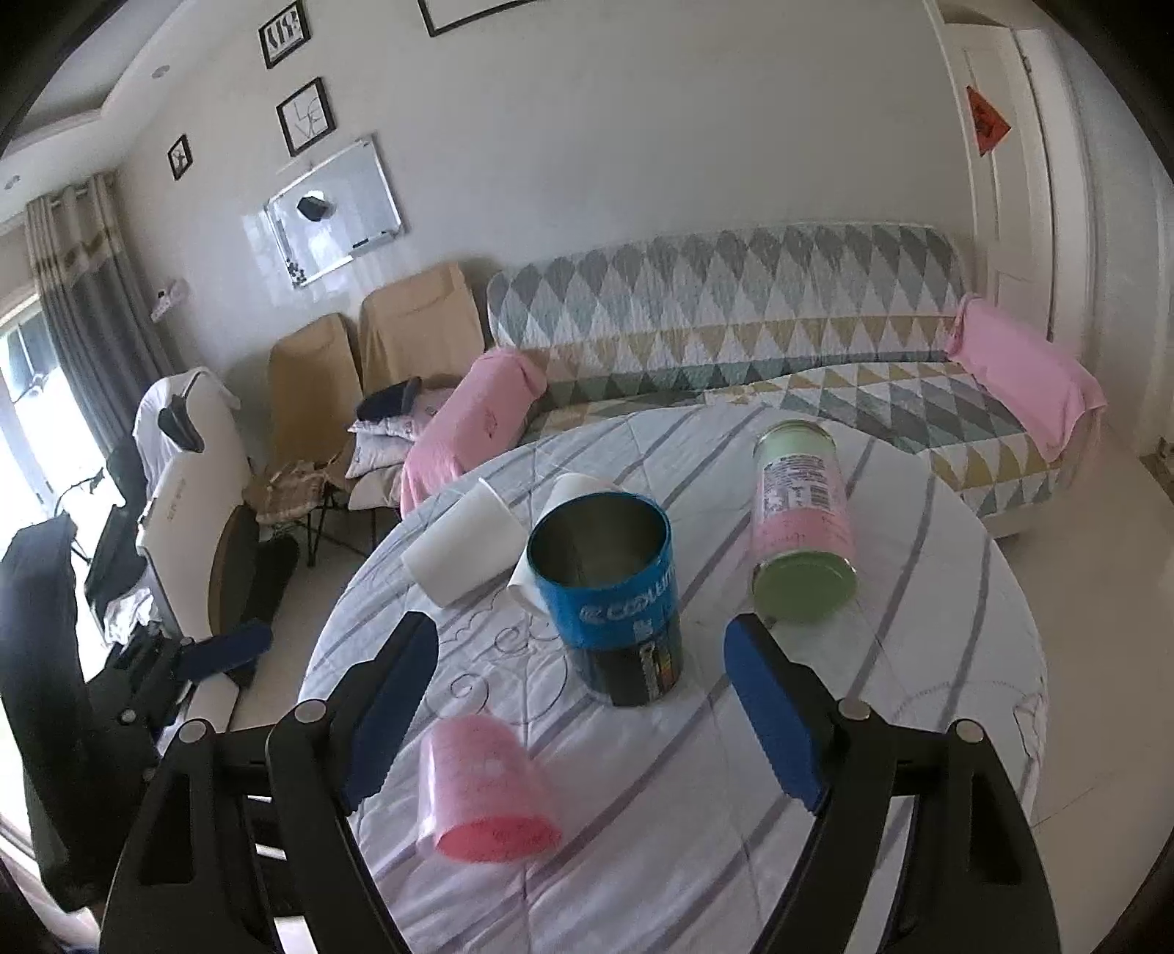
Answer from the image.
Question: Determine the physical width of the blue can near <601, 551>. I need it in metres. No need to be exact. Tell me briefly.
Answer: About 0.06 m.

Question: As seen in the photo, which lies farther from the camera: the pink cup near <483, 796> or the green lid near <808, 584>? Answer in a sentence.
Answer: The green lid is deeper.

